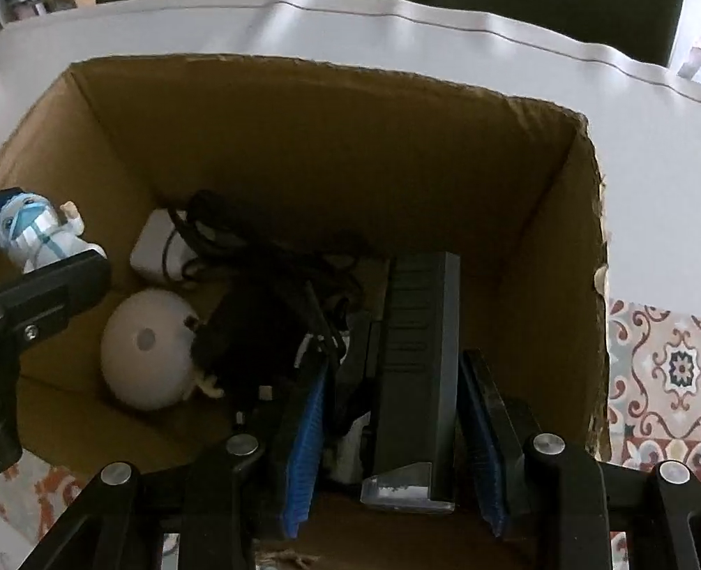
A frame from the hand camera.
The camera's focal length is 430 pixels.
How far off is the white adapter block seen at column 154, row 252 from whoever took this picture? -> 24.4 cm
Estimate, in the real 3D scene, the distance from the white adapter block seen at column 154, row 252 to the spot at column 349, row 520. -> 20.4 cm
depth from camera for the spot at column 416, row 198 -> 18.8 cm
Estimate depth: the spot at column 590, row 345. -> 9.8 cm
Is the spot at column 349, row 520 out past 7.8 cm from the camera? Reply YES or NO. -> YES
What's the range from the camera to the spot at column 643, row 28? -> 41.1 cm
